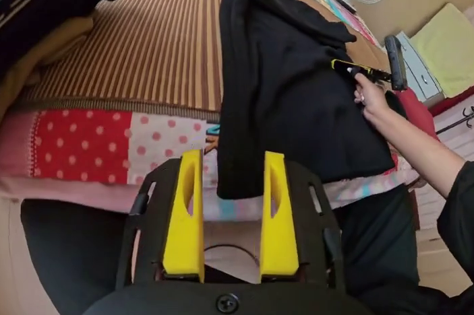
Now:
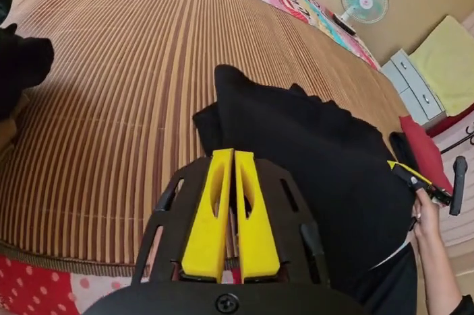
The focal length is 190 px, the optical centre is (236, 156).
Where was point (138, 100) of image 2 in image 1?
[187, 22]
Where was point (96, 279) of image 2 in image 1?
[155, 116]
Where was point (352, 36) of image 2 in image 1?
[353, 13]
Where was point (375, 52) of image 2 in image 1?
[375, 31]
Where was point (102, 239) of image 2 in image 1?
[164, 90]
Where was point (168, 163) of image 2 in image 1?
[212, 56]
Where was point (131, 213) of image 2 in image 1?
[187, 78]
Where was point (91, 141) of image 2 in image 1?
[156, 38]
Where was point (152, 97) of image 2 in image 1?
[196, 22]
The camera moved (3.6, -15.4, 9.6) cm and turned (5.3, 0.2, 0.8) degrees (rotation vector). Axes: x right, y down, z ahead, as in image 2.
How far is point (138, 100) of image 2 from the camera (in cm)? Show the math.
Match in image 1: (187, 22)
Lens distortion: too large to triangulate
Depth by eye ~ 24.2 cm
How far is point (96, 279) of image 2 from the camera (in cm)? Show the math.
Match in image 1: (155, 116)
Lens distortion: too large to triangulate
Depth by eye ~ 13.6 cm
